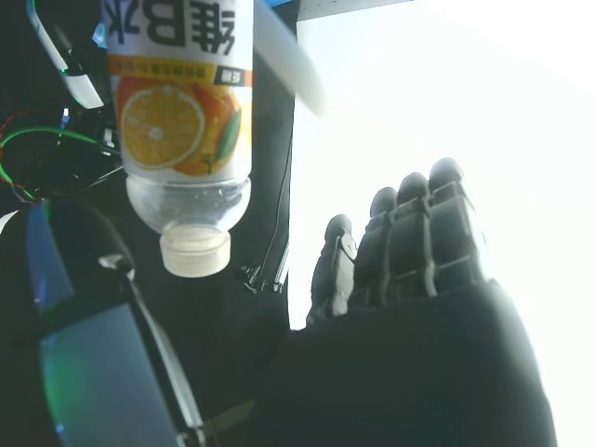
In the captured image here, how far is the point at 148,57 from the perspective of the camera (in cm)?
10.5

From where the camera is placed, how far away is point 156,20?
0.101 metres
